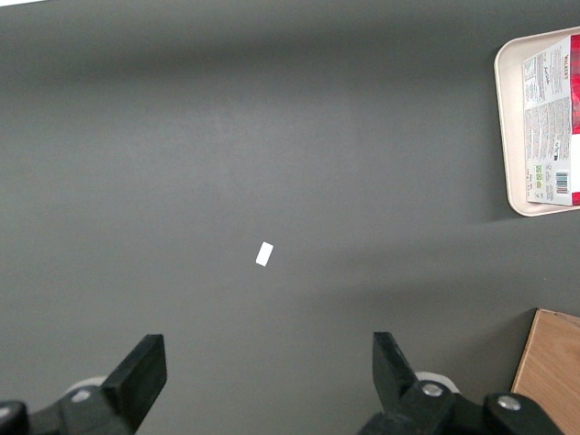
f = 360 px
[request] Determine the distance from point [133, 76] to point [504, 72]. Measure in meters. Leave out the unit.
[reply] 0.558
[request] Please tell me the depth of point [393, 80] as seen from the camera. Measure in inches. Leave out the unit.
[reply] 21.0
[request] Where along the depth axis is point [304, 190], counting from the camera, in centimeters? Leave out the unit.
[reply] 55.9
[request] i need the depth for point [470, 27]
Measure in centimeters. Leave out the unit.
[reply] 52.0
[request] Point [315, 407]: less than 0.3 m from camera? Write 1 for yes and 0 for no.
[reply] 0
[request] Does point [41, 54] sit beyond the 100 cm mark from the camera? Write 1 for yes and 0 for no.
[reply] 0
